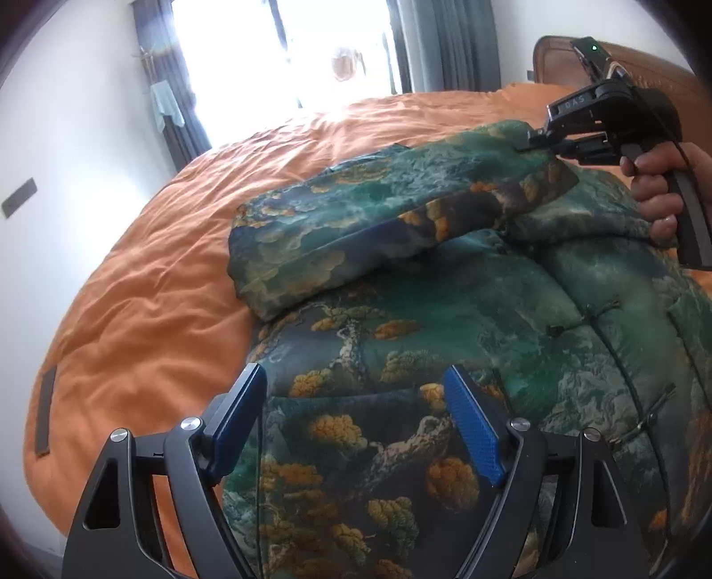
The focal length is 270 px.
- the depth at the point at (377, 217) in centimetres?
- Its depth is about 21.4 cm.
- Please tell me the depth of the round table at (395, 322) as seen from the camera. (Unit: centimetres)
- This photo doesn't show any round table.
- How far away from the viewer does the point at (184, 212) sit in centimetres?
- 41.2 cm or so.
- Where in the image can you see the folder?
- No folder in view, so I can't say.
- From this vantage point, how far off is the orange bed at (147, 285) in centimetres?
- Maybe 26.7 cm.
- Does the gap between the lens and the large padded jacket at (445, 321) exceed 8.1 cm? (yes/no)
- yes
